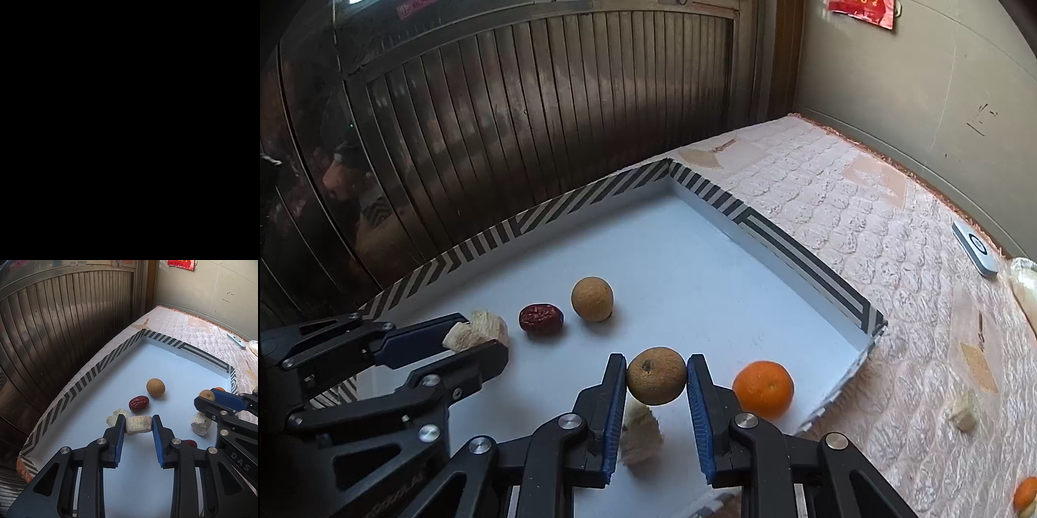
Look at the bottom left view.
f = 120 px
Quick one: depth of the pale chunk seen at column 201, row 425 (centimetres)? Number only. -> 13.1
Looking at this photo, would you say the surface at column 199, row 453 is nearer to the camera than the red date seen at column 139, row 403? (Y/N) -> Y.
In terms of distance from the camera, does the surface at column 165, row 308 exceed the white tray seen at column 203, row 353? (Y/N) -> Y.
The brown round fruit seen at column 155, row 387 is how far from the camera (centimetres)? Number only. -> 16.9
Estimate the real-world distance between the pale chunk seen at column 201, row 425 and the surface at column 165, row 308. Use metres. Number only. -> 0.589
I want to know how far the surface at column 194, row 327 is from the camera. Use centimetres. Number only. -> 37.6
